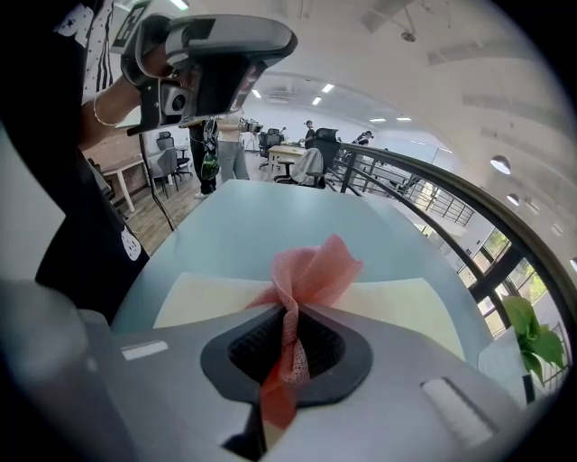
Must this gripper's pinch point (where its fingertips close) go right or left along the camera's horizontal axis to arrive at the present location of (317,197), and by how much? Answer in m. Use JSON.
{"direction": "right", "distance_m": 0.123}

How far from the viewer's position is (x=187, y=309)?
0.145 meters

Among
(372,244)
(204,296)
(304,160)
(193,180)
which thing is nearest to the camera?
(204,296)

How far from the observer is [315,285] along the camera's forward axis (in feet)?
0.388

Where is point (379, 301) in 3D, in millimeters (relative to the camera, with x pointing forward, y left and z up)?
(151, -123, -88)

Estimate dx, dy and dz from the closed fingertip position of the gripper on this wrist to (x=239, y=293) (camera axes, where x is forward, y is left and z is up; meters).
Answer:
(0.070, 0.059, -0.028)

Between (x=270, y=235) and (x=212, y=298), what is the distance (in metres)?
0.166

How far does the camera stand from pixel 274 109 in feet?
16.620

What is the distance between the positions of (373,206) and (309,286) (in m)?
0.583

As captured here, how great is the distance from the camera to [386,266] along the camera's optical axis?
259mm

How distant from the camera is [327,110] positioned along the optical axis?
4848 millimetres

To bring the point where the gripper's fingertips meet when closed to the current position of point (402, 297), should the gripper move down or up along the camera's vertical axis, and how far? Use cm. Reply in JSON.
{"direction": "down", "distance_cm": 3.8}

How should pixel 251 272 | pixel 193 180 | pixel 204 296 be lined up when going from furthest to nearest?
1. pixel 193 180
2. pixel 251 272
3. pixel 204 296

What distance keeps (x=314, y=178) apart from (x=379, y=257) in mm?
1377

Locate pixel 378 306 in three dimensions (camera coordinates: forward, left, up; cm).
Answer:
(14.8, -12.0, -9.3)

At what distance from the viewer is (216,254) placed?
0.759ft

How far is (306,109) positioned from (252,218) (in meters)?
7.499

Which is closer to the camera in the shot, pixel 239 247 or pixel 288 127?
pixel 239 247

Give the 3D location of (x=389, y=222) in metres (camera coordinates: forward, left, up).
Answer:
(0.436, -0.378, 0.049)

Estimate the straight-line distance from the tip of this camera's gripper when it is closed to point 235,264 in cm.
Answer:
13.9

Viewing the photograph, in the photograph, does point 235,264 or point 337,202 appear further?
point 337,202

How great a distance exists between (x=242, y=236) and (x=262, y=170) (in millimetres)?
3896

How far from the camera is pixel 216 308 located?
0.508ft

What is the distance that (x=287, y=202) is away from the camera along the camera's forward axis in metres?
0.424

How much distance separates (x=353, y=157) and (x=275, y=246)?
55.87 inches

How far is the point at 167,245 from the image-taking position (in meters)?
0.222

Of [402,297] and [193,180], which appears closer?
[402,297]
